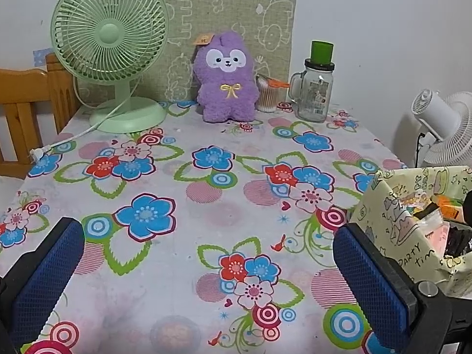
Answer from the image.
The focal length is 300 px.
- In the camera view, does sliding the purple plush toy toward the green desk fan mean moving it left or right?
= left
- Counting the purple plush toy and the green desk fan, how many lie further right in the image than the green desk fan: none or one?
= one
